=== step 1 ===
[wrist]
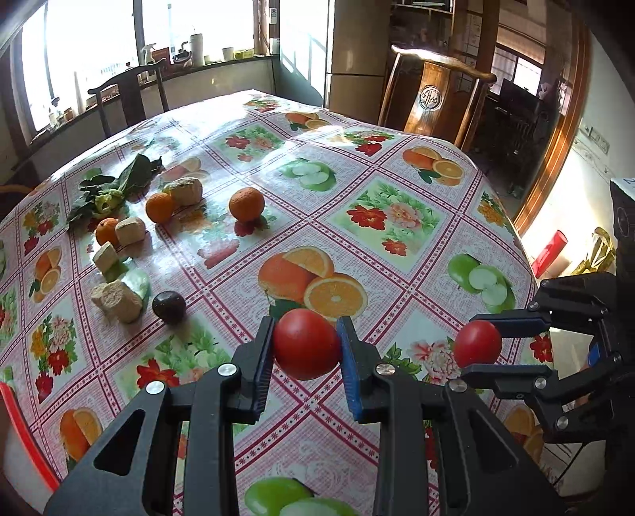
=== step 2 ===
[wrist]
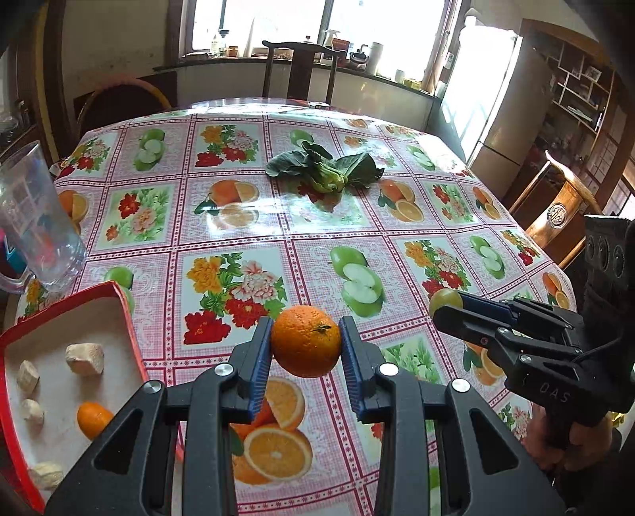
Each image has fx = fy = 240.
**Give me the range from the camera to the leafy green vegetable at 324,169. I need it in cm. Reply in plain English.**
Depth: 31.2 centimeters.

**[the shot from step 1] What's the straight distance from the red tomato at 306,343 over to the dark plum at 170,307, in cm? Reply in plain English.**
It's about 11.9 centimeters.

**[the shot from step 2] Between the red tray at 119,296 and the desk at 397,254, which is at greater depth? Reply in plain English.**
The desk lies farther out.

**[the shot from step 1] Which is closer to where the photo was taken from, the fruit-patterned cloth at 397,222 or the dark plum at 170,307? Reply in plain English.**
The dark plum is nearer.

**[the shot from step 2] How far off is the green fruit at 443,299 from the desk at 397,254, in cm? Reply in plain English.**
They're about 14.3 centimeters apart.

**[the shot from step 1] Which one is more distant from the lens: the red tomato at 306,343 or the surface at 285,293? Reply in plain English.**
The surface at 285,293, I'd say.

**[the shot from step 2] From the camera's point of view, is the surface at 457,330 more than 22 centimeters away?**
no

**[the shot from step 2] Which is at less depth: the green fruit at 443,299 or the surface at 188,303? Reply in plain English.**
the green fruit at 443,299

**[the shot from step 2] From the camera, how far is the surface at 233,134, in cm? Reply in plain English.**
It's about 33.8 centimeters away.

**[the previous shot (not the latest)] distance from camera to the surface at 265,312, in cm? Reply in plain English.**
18.1 centimeters, roughly.

